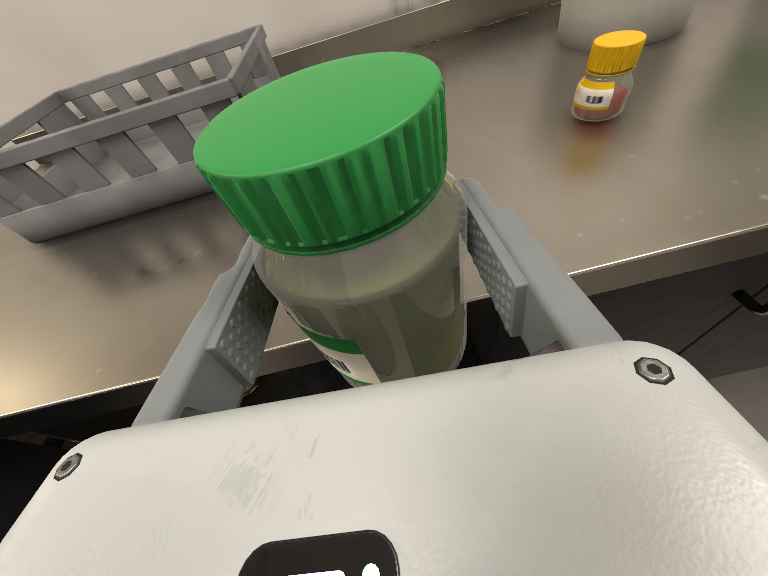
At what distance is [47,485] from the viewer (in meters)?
0.05

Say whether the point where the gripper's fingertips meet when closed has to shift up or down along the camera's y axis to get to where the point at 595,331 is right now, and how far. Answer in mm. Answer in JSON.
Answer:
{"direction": "down", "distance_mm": 41}

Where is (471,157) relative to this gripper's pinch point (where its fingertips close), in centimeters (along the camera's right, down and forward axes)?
(11.2, -12.1, 20.4)

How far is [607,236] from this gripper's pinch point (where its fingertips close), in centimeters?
21.3

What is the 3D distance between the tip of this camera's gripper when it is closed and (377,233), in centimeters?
6.6

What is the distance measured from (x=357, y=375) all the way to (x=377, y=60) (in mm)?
120

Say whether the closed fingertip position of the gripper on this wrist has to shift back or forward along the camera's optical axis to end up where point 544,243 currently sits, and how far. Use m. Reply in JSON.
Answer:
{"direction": "forward", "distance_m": 0.106}

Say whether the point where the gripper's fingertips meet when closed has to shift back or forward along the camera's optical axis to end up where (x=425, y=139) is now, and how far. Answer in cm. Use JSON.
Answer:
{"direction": "back", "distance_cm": 7.1}

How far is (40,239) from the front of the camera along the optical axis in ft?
1.44

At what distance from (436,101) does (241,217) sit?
0.190 ft

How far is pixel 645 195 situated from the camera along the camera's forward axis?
0.26 meters

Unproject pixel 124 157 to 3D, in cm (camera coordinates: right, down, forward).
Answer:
(-32.7, -16.5, 37.3)

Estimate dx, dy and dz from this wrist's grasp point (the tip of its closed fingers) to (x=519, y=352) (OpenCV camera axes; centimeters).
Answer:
(15.4, 10.1, 17.5)

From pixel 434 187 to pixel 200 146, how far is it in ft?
0.21

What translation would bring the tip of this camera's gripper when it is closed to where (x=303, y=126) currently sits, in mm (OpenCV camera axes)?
(-11, -8, -69)

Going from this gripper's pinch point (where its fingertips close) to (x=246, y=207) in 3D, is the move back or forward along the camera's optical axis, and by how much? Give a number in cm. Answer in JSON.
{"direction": "back", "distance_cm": 6.8}

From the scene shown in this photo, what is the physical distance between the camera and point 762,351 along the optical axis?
71.8cm

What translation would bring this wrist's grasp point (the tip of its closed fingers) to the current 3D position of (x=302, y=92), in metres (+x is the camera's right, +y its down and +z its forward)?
(-0.015, -0.027, -0.053)

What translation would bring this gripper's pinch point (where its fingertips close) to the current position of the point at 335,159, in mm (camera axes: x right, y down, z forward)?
(-1, 5, -81)

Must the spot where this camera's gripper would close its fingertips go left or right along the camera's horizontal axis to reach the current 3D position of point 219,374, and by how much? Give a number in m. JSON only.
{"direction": "left", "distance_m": 0.040}
